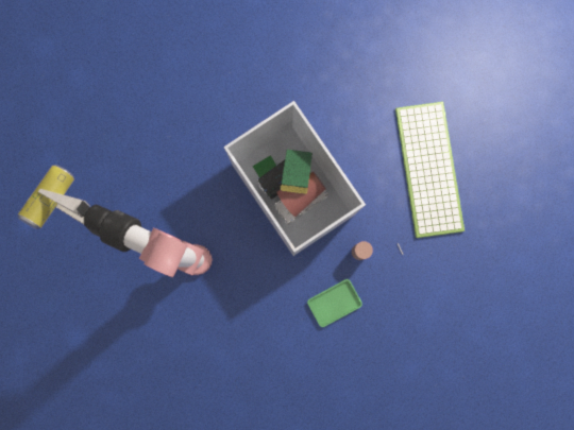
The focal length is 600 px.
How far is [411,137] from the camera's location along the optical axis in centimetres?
164.1

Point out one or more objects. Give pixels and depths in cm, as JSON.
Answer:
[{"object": "keyboard", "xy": [429, 170], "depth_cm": 163.1}, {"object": "cup", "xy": [302, 199], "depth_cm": 148.8}, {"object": "sponge", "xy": [297, 171], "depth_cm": 146.8}, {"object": "tray", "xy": [335, 303], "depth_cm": 160.7}]

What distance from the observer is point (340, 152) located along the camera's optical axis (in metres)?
1.65

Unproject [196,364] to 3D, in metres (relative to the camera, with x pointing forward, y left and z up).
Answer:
(1.592, 0.241, -0.398)

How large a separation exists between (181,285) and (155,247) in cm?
52.1

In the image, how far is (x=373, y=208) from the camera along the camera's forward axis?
163.7cm

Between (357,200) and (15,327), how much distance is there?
97.3cm

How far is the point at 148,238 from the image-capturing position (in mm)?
1161

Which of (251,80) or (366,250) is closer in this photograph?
(366,250)

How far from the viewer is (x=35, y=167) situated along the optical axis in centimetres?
164.8

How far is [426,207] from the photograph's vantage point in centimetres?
162.1

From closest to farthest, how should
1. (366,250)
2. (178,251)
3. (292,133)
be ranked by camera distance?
(178,251) → (366,250) → (292,133)

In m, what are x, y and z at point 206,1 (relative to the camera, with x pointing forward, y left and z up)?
(1.699, 0.225, 0.599)

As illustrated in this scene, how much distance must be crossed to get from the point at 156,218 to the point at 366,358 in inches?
26.59

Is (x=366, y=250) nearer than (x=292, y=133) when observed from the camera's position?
Yes

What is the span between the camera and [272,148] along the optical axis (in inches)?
65.03

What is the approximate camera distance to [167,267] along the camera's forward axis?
1107 mm

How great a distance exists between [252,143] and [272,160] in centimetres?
11.2
